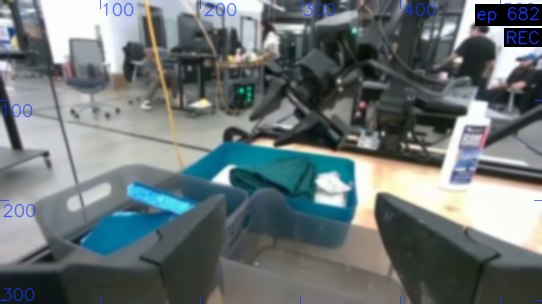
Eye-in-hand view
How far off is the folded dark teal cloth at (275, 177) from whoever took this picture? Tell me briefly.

Around 37.8 centimeters.

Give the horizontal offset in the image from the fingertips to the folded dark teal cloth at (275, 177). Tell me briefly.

Estimate: 0.8 centimeters to the left.

